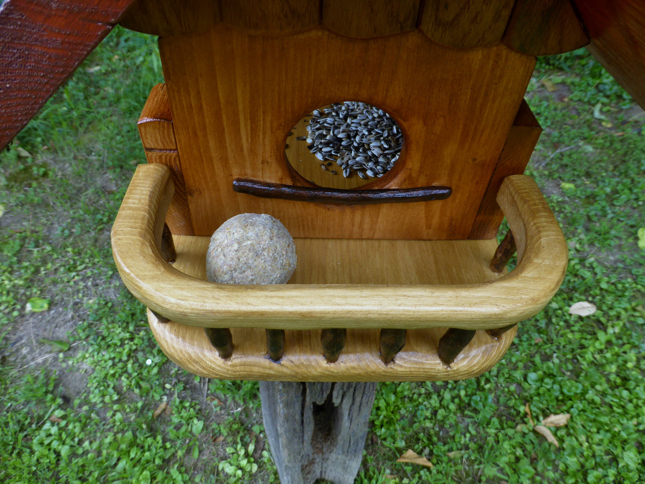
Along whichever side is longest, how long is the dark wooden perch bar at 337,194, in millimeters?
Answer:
153 mm
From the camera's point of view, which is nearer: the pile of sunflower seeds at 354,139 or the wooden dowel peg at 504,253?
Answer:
the wooden dowel peg
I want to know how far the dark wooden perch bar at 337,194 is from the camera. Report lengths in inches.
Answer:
17.1 in
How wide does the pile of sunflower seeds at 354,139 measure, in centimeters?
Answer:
8.8 cm
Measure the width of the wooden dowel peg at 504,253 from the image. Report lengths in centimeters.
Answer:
1.2 cm
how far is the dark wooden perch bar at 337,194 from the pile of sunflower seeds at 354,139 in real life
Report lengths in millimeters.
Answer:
148 mm
